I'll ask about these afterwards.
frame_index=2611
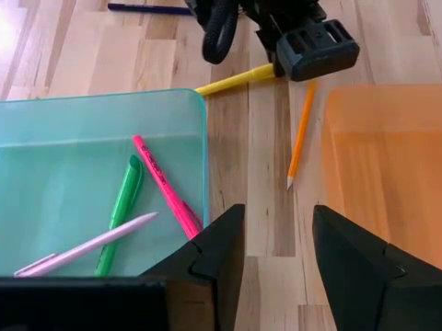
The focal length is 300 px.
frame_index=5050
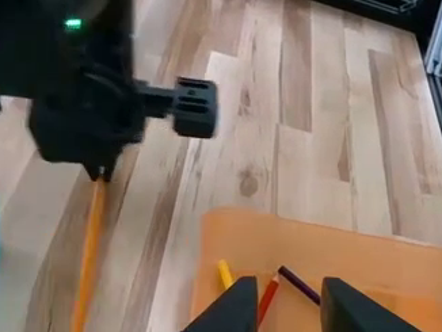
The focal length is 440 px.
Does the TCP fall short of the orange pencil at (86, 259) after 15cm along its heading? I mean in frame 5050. yes
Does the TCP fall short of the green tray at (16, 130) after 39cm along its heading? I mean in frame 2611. no
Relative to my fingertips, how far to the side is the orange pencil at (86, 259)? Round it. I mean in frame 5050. About 14cm left, I think.
